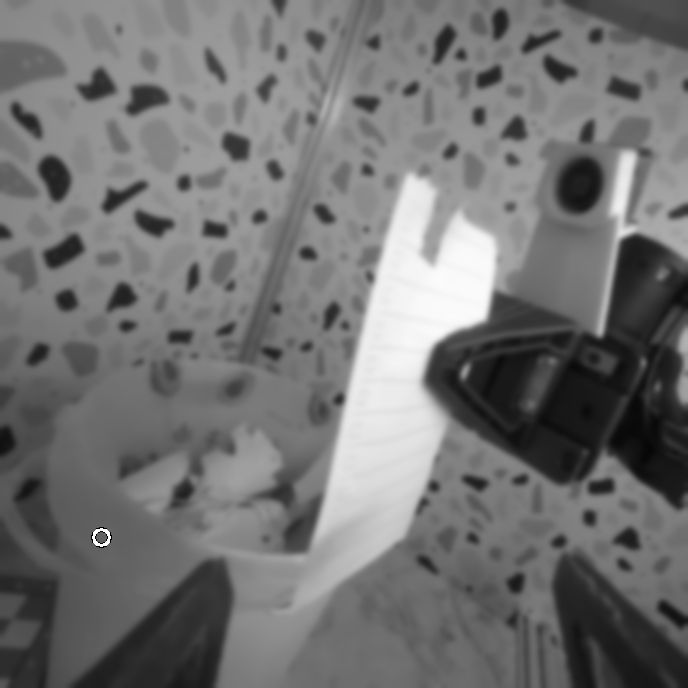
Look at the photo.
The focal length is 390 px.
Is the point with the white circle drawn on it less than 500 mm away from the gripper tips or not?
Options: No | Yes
Yes

